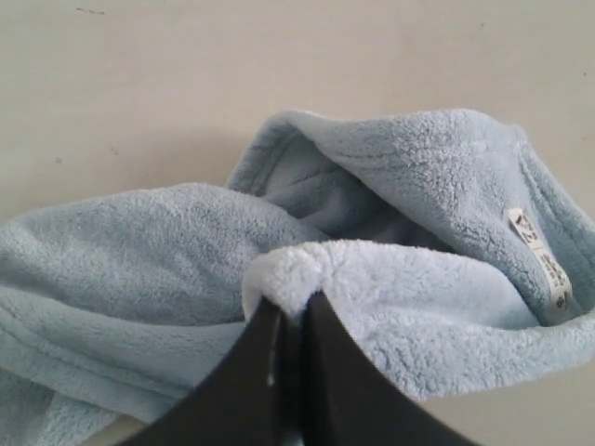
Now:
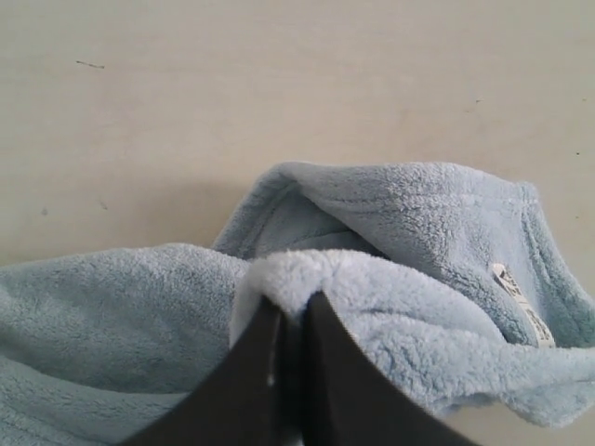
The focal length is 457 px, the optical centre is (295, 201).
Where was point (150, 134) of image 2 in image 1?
[154, 78]
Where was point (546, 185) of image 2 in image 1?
[552, 107]
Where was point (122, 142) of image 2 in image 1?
[127, 87]
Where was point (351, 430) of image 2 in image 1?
on the gripper
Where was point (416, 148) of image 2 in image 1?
[420, 77]
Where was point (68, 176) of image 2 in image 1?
[78, 123]
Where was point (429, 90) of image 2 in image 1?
[432, 18]
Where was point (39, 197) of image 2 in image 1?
[52, 145]
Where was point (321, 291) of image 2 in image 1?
moved
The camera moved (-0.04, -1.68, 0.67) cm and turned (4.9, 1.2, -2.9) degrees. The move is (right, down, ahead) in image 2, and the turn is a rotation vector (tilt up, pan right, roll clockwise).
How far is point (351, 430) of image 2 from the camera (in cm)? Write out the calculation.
Same point in image 1: it moves with the camera, so can't triangulate
Depth by eye ≈ 6.2 cm
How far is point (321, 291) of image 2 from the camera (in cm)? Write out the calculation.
Same point in image 1: it moved, so can't triangulate
Depth by eye ≈ 12.0 cm
